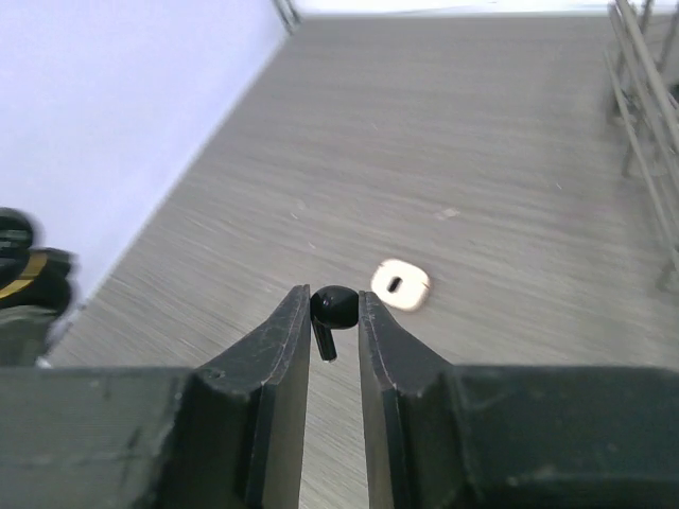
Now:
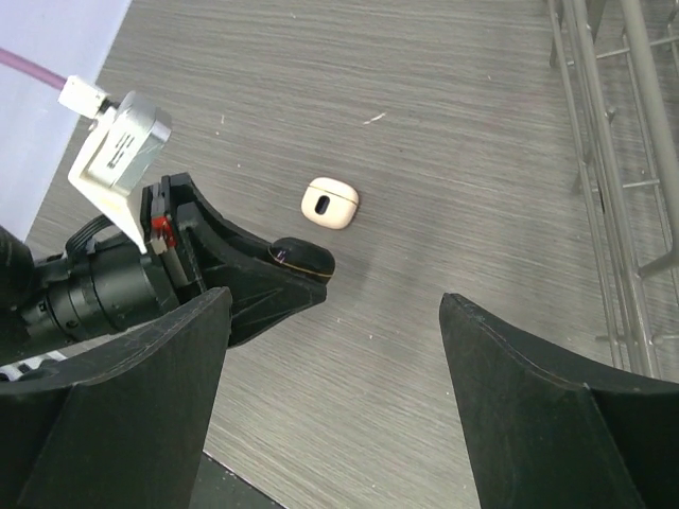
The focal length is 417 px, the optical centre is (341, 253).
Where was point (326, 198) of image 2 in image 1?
[399, 279]
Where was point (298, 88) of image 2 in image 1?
[375, 184]
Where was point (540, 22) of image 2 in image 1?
[605, 145]
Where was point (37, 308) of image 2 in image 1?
moved
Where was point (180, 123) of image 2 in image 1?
[260, 205]
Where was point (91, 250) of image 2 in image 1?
moved
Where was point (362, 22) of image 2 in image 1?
[438, 136]
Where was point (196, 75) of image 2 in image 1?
[281, 167]
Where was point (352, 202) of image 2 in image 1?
[425, 285]
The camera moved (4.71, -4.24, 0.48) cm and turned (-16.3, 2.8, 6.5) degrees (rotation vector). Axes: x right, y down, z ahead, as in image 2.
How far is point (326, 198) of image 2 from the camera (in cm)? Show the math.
In image 1: (399, 279)
Lens distortion: small
With the camera's turn undone = (399, 279) rotated by (16.3, -2.8, -6.5) degrees = (375, 153)
Disparity in x = 375 - 326 = 49 px
Pixels from centre = 375 - 341 = 34 px
Depth = (focal length * move right - pixels from centre * move ahead) / disparity = (417 * 4.71 - 34 * 0.48) / 49 = (1964.07 - 16.32) / 49 = 1947.75 / 49 = 39.8 cm
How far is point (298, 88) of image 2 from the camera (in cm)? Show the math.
In image 1: (375, 184)
Lens distortion: small
With the camera's turn undone = (375, 184) rotated by (16.3, -2.8, -6.5) degrees = (341, 50)
Disparity in x = 341 - 298 = 43 px
Pixels from centre = 341 - 341 = 0 px
Depth = (focal length * move right - pixels from centre * move ahead) / disparity = (417 * 4.71 - 0 * 0.48) / 43 = (1964.07 - 0) / 43 = 1964.07 / 43 = 45.7 cm
